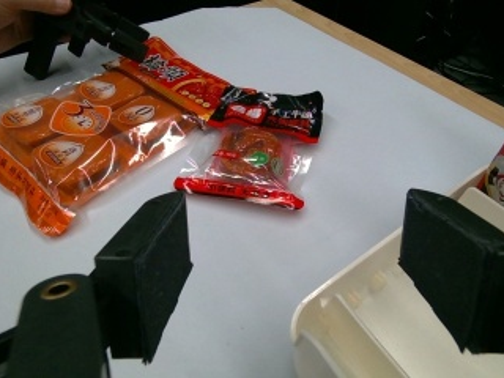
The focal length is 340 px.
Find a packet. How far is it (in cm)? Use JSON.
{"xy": [65, 139], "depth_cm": 31.4}
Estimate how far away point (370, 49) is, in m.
0.51
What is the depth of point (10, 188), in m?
0.30
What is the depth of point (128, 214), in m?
0.29
